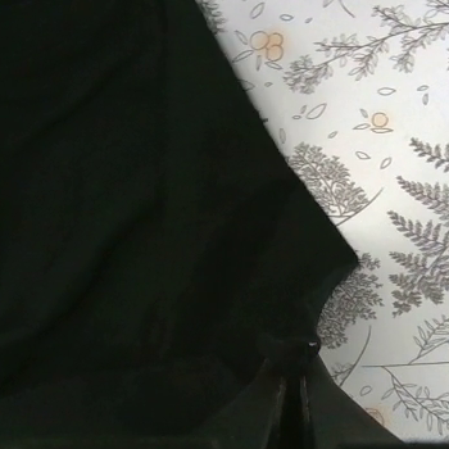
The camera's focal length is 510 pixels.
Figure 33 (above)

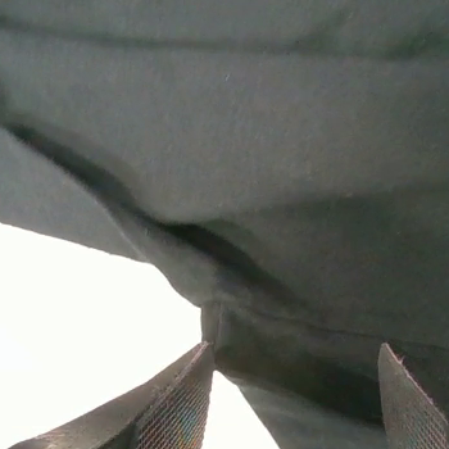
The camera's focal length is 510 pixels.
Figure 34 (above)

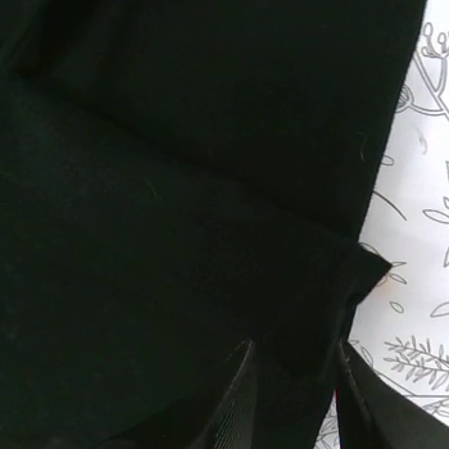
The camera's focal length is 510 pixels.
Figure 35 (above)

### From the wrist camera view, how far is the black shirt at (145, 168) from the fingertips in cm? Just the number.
8.3

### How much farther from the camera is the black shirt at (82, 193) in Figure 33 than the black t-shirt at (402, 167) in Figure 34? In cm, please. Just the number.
12.2

